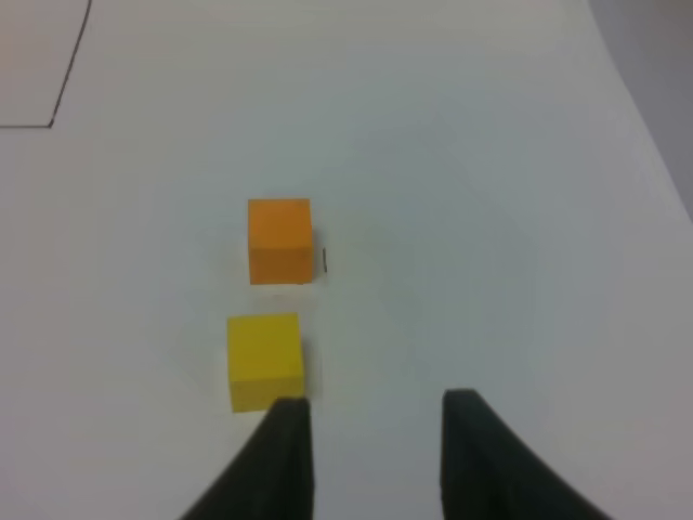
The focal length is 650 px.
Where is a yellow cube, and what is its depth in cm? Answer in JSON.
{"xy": [265, 361], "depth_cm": 34.7}
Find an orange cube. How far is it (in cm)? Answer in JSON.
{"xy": [279, 242], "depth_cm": 39.4}
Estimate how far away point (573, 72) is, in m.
0.594
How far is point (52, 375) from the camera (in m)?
0.370
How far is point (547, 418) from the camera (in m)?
0.375
